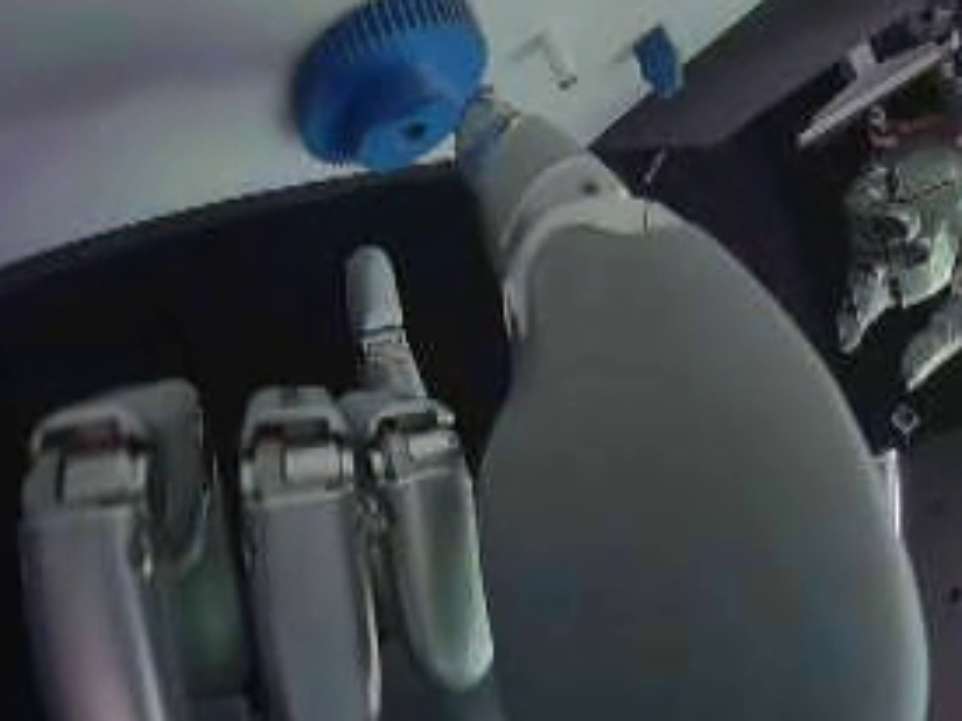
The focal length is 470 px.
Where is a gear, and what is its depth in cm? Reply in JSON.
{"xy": [397, 75], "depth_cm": 11.5}
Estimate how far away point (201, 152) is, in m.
0.116
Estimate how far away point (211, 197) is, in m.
0.138
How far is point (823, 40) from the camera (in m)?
0.370
